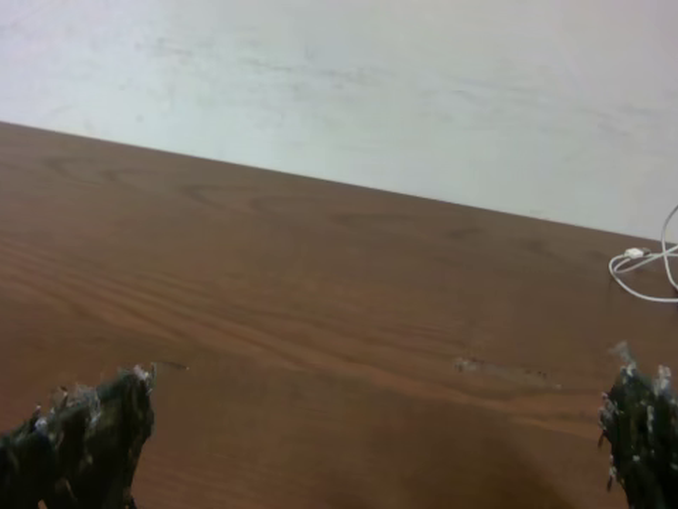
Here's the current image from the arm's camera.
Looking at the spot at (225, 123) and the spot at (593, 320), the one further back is the spot at (225, 123).
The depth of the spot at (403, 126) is 23 in.
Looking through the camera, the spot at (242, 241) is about 19 in away.
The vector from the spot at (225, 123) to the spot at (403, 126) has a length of 10 in.
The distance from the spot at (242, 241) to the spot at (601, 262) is 16 in.
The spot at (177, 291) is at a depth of 16 in.
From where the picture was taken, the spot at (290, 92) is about 24 in away.
